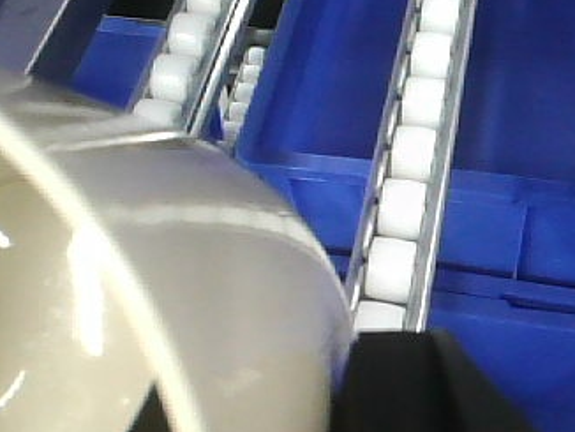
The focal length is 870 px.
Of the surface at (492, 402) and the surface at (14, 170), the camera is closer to the surface at (492, 402).
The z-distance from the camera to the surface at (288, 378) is 9.3 cm.
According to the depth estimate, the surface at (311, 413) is 9.8 cm from the camera.
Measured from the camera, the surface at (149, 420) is 8.9 cm away.
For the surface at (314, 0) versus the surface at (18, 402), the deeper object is the surface at (314, 0).
